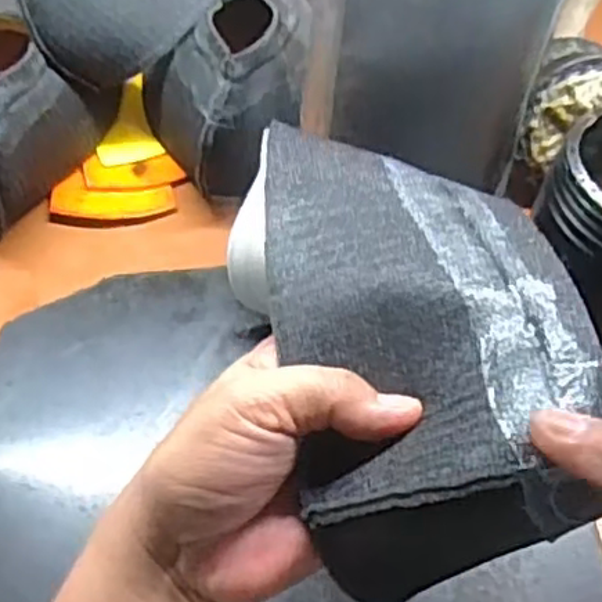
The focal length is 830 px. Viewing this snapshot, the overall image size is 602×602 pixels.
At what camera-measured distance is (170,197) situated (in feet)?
1.752

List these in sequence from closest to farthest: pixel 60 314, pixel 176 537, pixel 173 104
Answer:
pixel 176 537, pixel 60 314, pixel 173 104

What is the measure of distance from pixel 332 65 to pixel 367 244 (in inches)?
4.83

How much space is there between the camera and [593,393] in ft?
0.816

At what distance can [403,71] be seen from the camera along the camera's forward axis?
0.376 meters

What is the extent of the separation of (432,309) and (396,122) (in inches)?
5.99

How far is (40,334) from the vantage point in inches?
17.34

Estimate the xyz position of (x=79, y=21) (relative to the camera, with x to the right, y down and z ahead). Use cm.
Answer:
(-12.9, -16.2, 47.5)

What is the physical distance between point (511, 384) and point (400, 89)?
180 mm

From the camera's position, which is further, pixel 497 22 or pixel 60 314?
pixel 60 314

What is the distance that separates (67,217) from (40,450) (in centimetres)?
17.0

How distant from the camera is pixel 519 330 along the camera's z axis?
0.264 m

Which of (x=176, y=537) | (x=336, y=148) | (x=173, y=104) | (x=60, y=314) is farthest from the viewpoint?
(x=173, y=104)

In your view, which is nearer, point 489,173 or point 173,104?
point 489,173

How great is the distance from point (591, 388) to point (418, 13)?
0.181 meters

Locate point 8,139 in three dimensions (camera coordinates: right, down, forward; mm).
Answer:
(-160, -89, 449)

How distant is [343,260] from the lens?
296 mm

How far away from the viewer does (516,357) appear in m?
0.259

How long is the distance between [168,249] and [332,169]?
21.9cm

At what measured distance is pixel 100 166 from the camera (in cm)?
53.8

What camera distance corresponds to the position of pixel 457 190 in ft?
1.009

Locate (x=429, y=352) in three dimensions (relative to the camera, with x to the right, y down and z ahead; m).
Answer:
(0.042, 0.017, 0.275)

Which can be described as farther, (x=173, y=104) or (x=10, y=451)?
(x=173, y=104)
